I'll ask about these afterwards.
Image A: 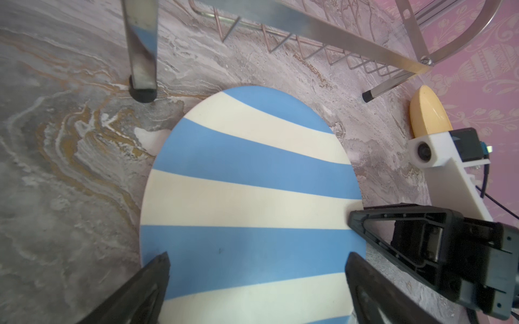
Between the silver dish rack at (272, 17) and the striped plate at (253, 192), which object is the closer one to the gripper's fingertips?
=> The striped plate
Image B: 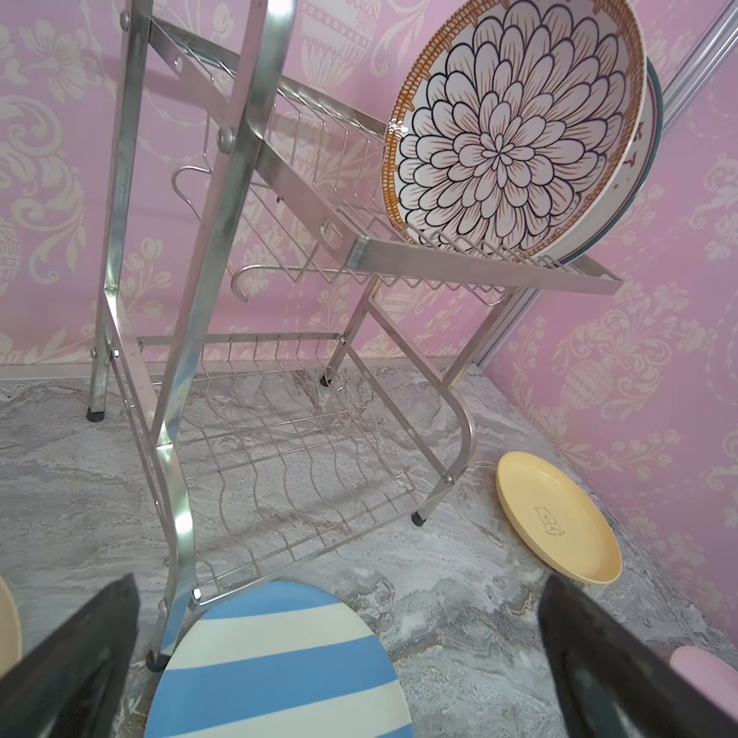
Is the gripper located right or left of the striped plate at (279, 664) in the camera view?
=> Right
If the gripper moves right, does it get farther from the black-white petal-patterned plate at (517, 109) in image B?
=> Nope
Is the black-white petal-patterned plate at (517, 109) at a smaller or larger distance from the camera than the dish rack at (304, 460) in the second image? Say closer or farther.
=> Closer
